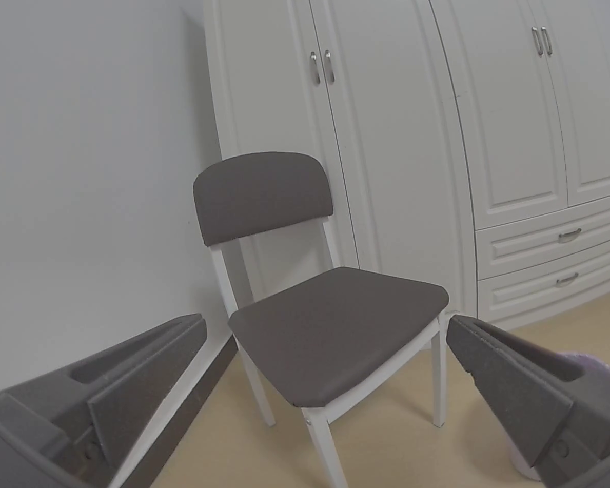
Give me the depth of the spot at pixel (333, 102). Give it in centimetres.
74.1

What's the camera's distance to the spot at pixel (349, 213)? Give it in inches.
33.0

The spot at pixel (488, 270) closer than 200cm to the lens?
Yes.

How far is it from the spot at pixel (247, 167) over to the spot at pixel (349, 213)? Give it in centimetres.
35.9

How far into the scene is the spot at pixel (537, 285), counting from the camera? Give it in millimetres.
788

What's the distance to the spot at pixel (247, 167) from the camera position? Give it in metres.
0.650

